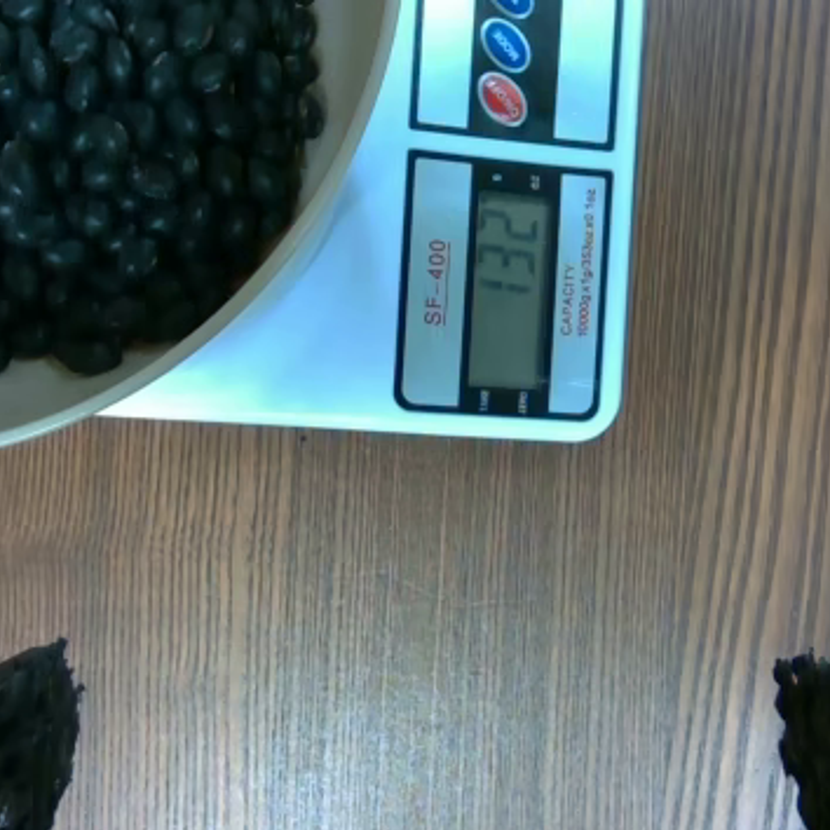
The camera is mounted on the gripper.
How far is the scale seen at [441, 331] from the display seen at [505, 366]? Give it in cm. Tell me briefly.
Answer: ~1.9 centimeters
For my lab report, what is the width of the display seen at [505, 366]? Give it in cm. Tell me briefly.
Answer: About 2.0 centimeters.
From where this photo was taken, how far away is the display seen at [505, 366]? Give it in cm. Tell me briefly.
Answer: Approximately 20.3 centimeters.
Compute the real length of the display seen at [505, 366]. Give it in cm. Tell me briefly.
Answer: 5.1 centimeters or so.
